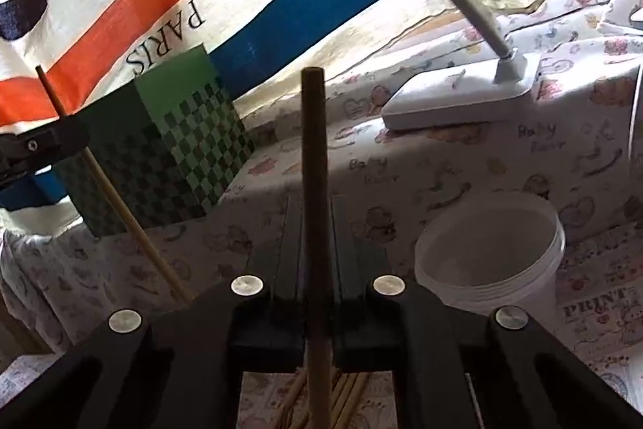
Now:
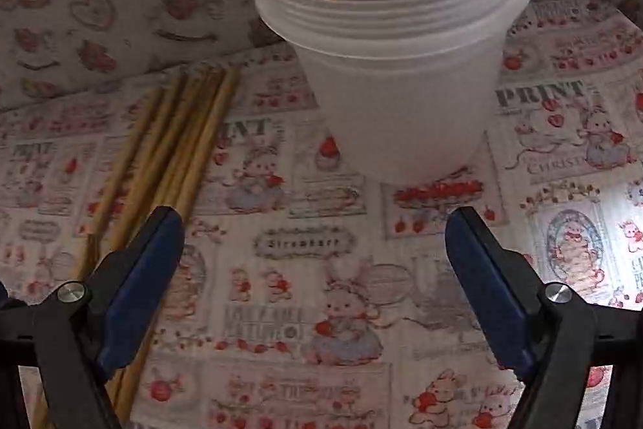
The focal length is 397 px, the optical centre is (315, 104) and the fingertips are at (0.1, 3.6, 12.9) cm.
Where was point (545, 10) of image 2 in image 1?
[604, 239]
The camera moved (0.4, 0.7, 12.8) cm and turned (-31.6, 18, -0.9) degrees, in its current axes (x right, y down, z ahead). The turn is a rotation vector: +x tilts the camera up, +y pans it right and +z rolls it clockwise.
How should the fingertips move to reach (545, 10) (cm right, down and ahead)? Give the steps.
Same point in image 1: (604, 239)
Lens distortion: too large to triangulate
Estimated depth ≈ 21.8 cm
Right of the camera ≈ 14.7 cm
Down from the camera ≈ -6.1 cm
Offset = (right, down, depth) - fingertips = (14.7, -6.1, 21.8) - (0.1, 3.6, 12.9) = (14.6, -9.7, 8.9) cm
Between the fingers? no
